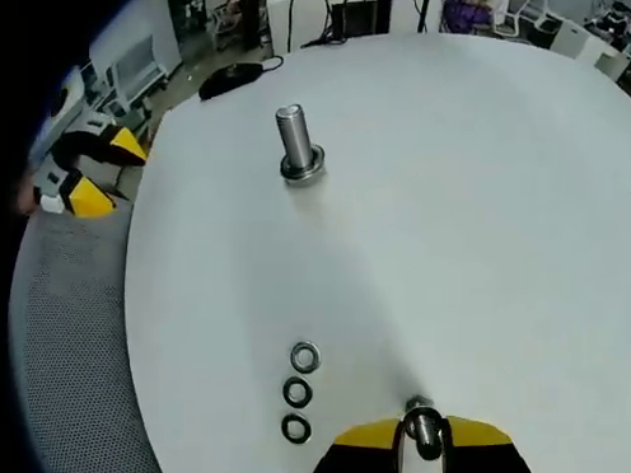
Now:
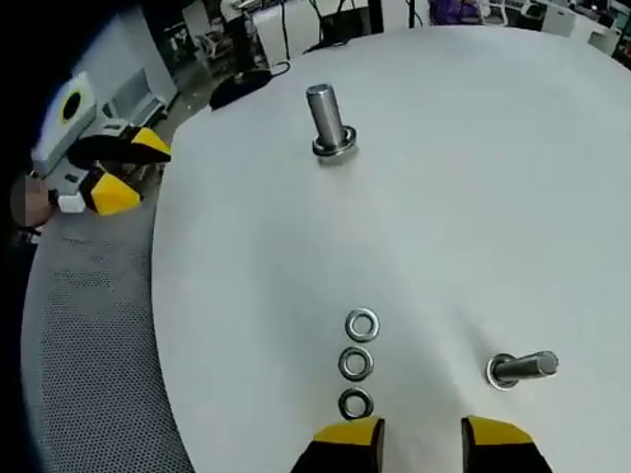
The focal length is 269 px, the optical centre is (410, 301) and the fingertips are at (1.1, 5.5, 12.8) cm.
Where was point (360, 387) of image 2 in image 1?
[300, 413]
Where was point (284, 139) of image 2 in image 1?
[256, 151]
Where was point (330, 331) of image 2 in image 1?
[278, 359]
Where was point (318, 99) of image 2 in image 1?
[287, 123]
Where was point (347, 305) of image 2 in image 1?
[295, 337]
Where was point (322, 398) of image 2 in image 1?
[267, 420]
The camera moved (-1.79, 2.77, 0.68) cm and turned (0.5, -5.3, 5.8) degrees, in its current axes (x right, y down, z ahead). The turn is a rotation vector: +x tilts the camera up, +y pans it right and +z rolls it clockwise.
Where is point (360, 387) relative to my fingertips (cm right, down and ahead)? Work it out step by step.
In image 1: (300, 413)
Lens distortion: too large to triangulate
Estimated depth ~ 14.0 cm
Right of the camera ~ -2.7 cm
Down from the camera ~ 4.7 cm
From the fingertips = (right, down, depth) - fingertips = (-2.7, 4.7, 14.0) - (1.1, 5.5, 12.8) = (-3.8, -0.8, 1.2) cm
If I closed now, would that point be between the fingertips? maybe
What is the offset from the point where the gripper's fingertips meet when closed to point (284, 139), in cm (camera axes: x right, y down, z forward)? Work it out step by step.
In image 1: (256, 151)
Lens distortion: too large to triangulate
Estimated depth ~ 20.7 cm
Right of the camera ~ -12.4 cm
Down from the camera ~ -15.9 cm
From the fingertips = (right, down, depth) - fingertips = (-12.4, -15.9, 20.7) - (1.1, 5.5, 12.8) = (-13.5, -21.4, 7.9) cm
If I closed now, would that point be between the fingertips? no
